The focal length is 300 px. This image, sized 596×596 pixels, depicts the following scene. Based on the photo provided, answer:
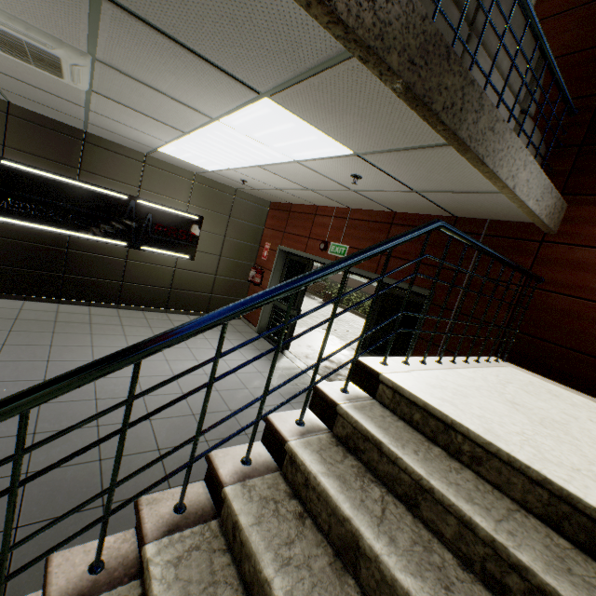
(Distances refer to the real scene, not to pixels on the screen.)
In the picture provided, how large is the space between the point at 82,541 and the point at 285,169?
4171 mm

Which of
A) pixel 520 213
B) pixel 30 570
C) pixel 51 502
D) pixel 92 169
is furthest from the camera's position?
pixel 92 169

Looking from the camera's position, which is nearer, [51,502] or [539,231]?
[51,502]

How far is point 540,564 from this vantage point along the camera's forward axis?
950 millimetres

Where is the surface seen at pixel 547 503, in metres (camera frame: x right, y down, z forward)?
(0.96, 0.79, 1.15)

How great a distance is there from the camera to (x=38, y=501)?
2230mm

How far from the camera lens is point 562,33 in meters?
3.29

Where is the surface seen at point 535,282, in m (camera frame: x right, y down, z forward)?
(2.51, -0.16, 3.16)

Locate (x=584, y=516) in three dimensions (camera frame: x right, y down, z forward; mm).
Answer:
(1027, 783, 1068)

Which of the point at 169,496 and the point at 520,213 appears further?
the point at 520,213

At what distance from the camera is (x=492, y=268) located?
355 cm

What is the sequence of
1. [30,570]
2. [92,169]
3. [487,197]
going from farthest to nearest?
[92,169] > [487,197] > [30,570]

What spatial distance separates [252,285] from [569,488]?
24.2 feet

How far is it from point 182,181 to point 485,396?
672 cm

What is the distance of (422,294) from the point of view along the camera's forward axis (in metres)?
4.45

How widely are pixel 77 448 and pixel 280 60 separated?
3.53 metres

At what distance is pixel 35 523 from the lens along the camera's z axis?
2.08 metres

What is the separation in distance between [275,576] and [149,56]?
2.94 metres

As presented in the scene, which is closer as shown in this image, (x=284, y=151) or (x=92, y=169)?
(x=284, y=151)

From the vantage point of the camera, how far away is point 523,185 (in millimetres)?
2396

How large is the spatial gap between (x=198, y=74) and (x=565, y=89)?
3.36 meters

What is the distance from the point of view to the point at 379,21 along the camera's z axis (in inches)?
48.6

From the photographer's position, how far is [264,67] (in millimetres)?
1770
